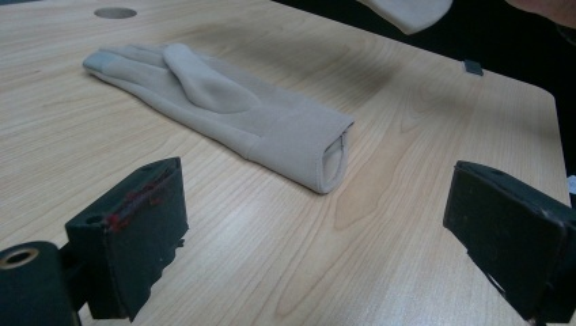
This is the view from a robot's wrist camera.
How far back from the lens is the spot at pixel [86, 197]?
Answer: 0.159 m
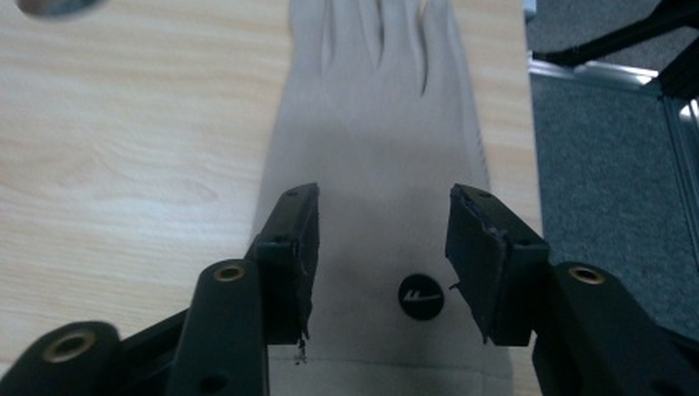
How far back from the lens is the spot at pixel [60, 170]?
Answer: 0.144 m
